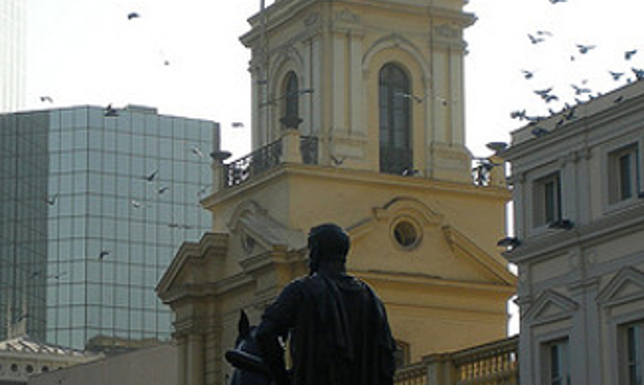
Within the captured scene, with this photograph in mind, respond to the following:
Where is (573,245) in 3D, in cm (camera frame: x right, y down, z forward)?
(423, 90, 3610)

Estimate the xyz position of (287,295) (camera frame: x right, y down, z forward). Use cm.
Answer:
(-23, 69, 1437)

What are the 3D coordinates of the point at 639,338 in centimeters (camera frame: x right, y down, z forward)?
(510, 236, 3465)

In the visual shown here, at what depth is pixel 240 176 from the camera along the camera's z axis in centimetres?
5153

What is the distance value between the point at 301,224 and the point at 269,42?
21.1ft

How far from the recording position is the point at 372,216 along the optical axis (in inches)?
1909

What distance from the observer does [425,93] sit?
51894 mm

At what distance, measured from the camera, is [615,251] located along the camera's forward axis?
35.3m

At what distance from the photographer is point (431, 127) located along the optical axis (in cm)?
5147

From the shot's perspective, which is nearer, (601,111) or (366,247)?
(601,111)

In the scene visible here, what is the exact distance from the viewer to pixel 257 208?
4900 cm

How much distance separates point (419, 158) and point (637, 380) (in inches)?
687

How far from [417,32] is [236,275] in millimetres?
7750

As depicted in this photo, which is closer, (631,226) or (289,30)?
(631,226)

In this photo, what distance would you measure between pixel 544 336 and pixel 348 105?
14689mm

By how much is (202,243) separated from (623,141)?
17.4 metres

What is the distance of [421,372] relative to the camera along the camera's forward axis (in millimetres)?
41452

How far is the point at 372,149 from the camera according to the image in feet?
166

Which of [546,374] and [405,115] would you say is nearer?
[546,374]

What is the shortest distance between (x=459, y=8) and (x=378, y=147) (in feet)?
14.5

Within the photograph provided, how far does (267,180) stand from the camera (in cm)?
4928
